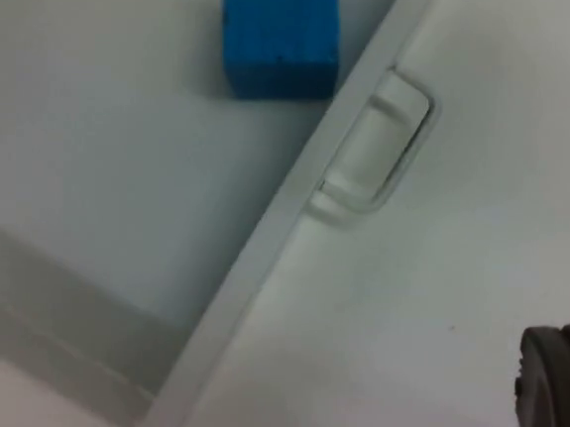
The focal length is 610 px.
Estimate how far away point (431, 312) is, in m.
0.28
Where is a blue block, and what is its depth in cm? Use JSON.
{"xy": [280, 23], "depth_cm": 26.7}
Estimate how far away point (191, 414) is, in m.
0.28
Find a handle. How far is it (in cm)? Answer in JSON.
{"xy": [376, 149], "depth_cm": 30.2}
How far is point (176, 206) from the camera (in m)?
0.30
